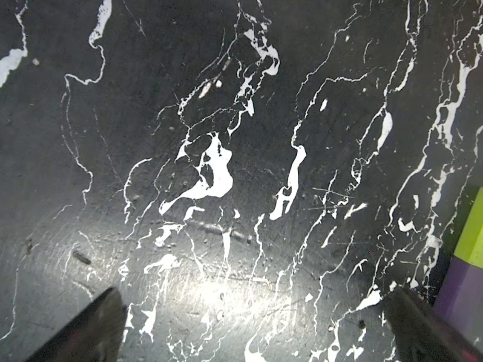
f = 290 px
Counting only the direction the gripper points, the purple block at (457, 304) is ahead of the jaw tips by 9.2 cm.
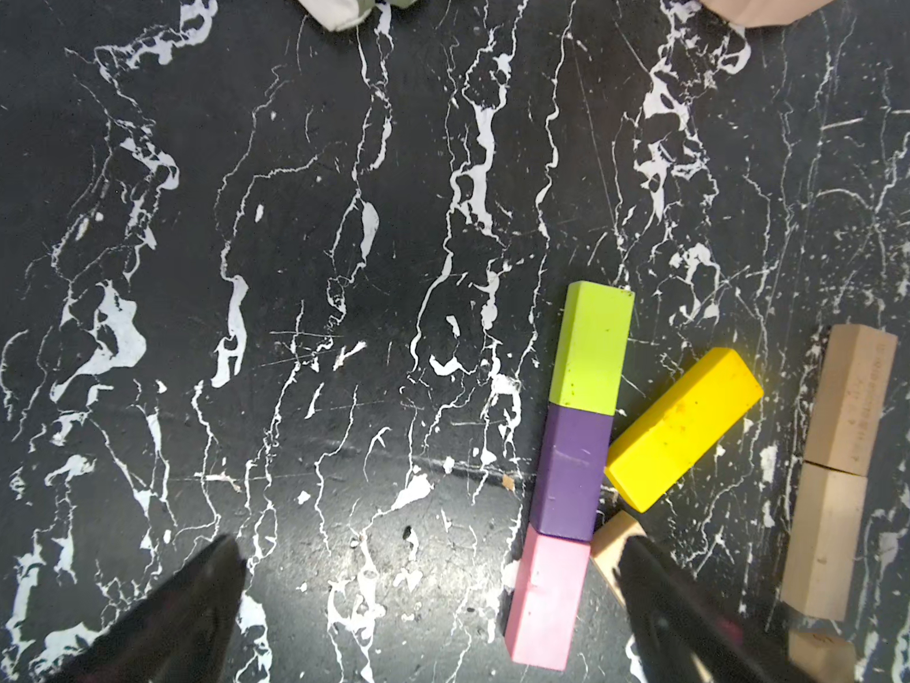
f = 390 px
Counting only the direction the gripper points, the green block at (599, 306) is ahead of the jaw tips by 11.9 cm.
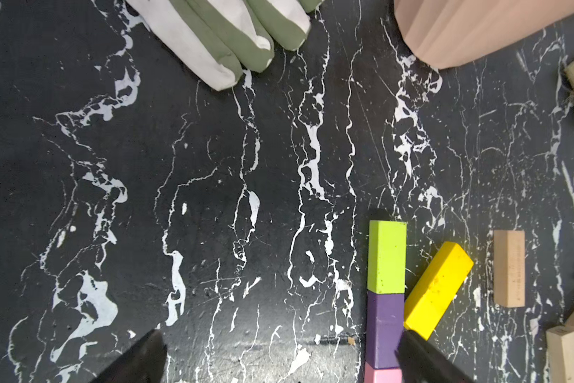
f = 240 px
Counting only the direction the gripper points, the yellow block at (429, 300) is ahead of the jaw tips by 10.1 cm.
